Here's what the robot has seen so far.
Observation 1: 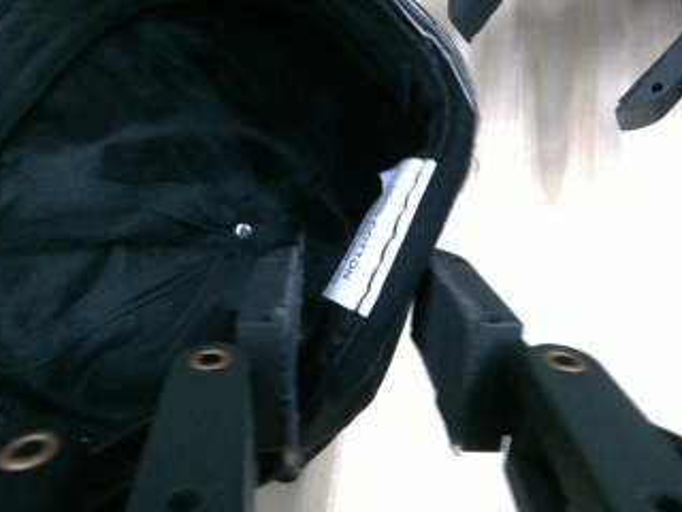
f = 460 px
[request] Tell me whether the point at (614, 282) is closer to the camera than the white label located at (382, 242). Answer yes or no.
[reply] No.
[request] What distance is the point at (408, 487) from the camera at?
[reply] 16.6 centimeters.
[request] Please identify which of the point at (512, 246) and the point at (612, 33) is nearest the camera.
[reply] The point at (512, 246).
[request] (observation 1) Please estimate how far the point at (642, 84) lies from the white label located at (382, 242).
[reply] 12.1 centimeters.
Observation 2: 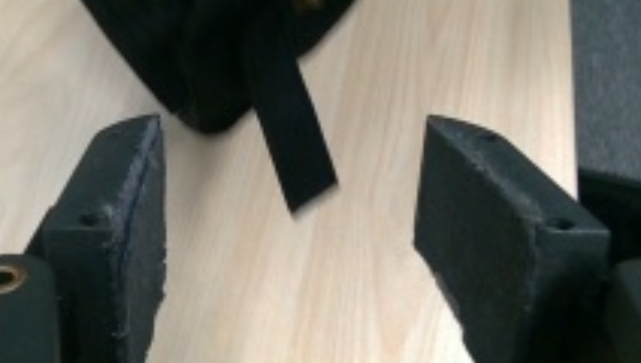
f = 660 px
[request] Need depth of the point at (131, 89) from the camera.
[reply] 29.3 centimeters.
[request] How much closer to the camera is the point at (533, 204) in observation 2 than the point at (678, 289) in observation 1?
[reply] 11.3 centimeters.
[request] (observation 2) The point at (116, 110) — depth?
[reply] 28.6 centimeters.
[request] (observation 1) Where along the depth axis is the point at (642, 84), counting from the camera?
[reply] 15.5 centimeters.
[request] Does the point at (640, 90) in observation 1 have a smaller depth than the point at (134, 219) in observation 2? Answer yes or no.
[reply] No.
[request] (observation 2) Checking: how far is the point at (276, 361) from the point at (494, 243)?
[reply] 17.5 centimeters.
